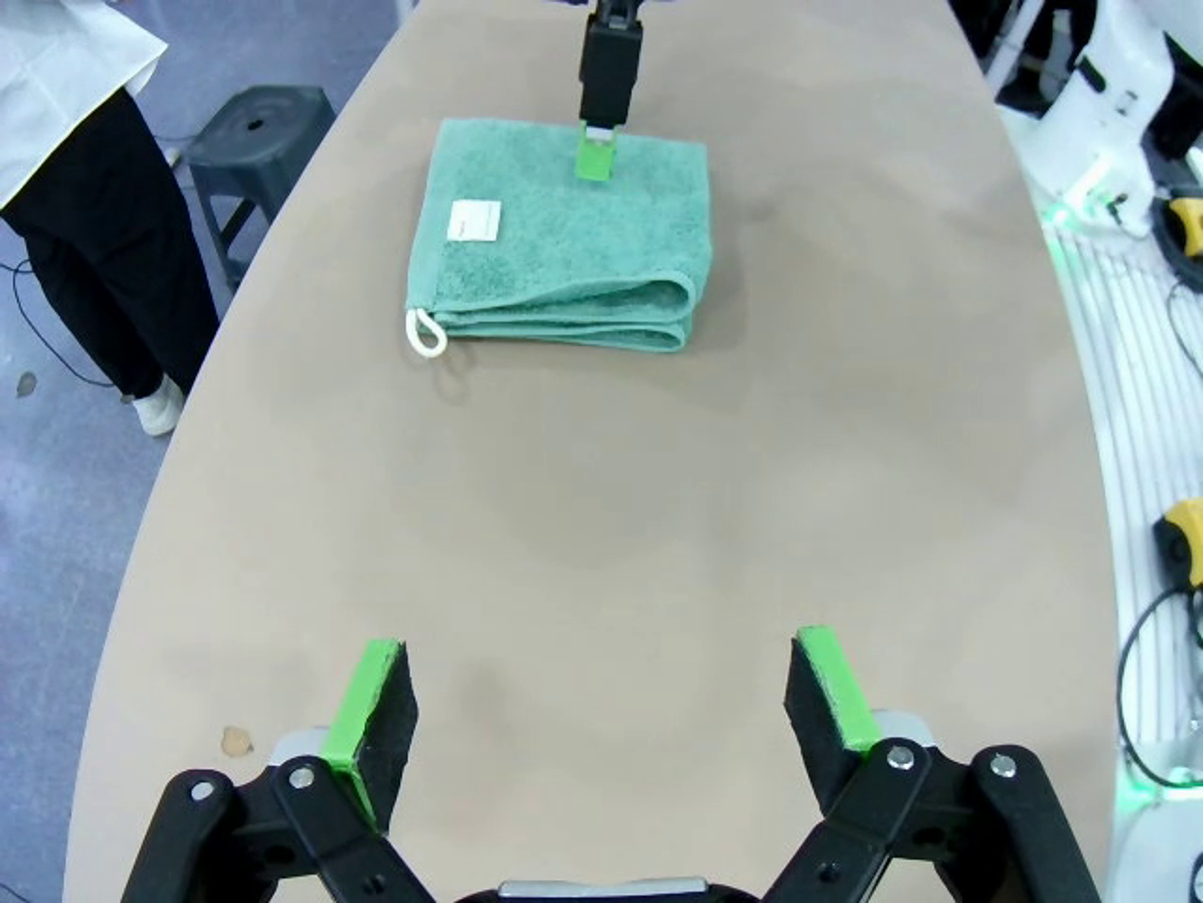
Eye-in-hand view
In the real world, how wide is the towel? (Unit: metres) Just the number.
0.183
